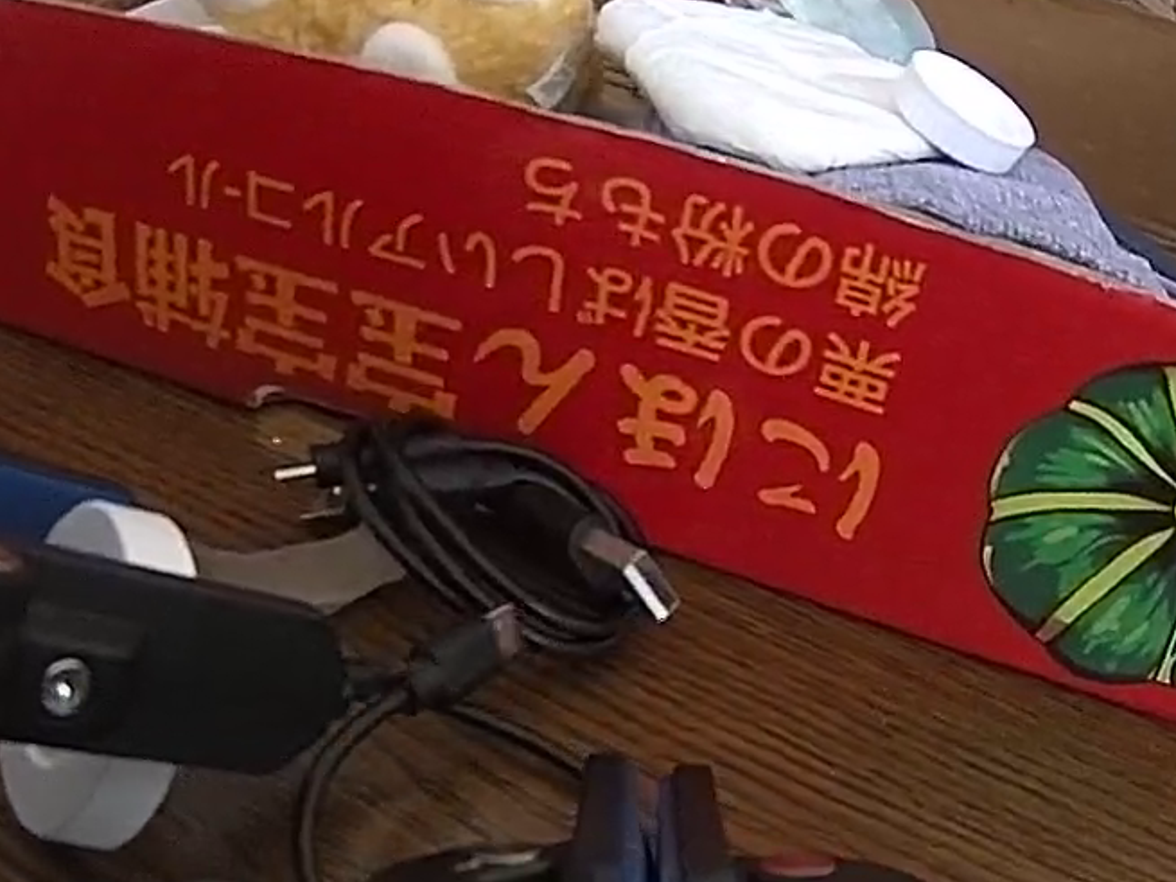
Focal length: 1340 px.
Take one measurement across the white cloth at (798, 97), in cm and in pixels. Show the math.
Real size ≈ 6.6 cm
Opposite edges: (597, 38), (917, 133)
Apparent size = √((917 − 597)² + (133 − 38)²) = 334 px
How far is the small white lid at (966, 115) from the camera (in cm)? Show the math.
Real size ≈ 2.9 cm
Opposite edges: (906, 68), (1020, 158)
Apparent size = √((1020 − 906)² + (158 − 68)²) = 145 px
Distance = focal length × real size / apparent size = 1340 × 2.9 / 145 = 26.8 cm
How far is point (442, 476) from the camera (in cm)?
19.8
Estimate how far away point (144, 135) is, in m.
0.20
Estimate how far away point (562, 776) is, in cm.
17.9
